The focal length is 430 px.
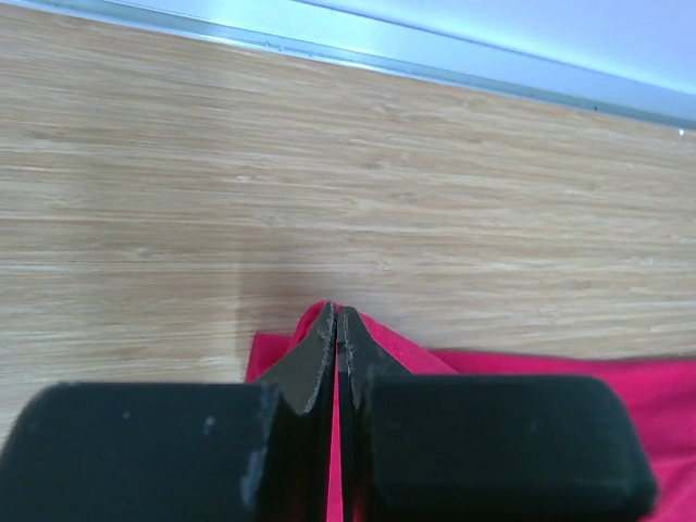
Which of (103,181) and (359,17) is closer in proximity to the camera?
(103,181)

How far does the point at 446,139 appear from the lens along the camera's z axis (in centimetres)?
25.1

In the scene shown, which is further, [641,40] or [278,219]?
[641,40]

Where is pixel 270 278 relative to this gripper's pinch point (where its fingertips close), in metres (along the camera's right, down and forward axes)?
(-0.036, -0.010, 0.065)

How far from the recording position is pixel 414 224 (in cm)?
24.4

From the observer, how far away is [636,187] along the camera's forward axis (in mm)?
308

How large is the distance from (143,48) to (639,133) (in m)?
0.329

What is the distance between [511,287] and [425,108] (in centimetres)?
12.2

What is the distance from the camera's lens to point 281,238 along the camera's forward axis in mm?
217

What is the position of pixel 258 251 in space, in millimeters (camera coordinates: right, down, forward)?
(-45, -6, 213)

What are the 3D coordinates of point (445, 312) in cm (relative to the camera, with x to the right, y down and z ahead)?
(5.6, 2.9, 25.1)

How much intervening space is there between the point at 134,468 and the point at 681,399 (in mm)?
394

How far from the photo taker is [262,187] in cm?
21.3

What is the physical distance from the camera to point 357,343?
0.109 metres

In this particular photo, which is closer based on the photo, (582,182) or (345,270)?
(345,270)

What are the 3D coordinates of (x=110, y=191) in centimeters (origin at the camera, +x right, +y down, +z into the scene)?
(-10.7, -3.2, 18.9)

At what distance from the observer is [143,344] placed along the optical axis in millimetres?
194

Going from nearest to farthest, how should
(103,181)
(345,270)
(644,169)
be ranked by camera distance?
1. (103,181)
2. (345,270)
3. (644,169)

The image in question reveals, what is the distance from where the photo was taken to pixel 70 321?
18.4cm

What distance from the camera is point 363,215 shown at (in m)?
0.232

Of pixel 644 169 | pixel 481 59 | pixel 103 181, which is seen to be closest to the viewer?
pixel 103 181

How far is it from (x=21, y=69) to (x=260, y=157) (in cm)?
10.4

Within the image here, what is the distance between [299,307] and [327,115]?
102 mm

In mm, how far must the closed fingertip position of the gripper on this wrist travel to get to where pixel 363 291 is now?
84

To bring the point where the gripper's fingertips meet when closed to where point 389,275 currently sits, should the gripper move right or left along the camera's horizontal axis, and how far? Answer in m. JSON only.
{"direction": "right", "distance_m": 0.026}

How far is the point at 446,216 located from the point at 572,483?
22.9 centimetres

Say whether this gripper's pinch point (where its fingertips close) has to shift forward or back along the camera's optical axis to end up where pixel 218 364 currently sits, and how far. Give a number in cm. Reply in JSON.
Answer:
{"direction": "forward", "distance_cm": 5.7}
